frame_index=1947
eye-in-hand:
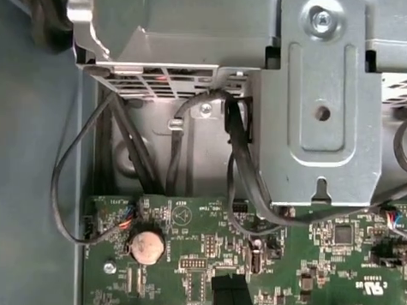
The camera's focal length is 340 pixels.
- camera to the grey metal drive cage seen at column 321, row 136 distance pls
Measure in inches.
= 5.1
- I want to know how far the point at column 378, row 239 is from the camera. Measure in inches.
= 8.4
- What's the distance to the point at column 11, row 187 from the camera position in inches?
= 5.3
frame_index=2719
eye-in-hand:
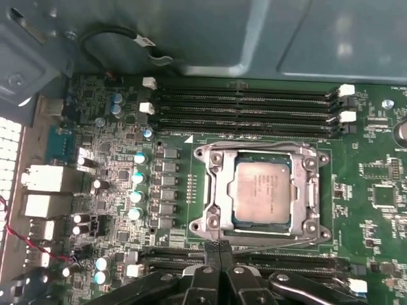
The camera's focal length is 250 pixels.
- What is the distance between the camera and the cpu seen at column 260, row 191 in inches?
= 7.1
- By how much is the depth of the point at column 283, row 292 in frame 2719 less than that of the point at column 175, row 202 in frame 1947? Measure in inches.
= 4.4
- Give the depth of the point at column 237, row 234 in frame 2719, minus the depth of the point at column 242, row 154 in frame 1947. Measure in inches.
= 1.7
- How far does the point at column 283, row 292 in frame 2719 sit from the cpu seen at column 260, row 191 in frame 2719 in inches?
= 3.4
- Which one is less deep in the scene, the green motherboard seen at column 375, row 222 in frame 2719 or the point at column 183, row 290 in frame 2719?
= point at column 183, row 290 in frame 2719
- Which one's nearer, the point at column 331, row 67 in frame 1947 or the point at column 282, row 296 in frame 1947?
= point at column 331, row 67 in frame 1947
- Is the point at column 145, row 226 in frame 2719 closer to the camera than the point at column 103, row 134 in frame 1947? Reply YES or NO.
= YES
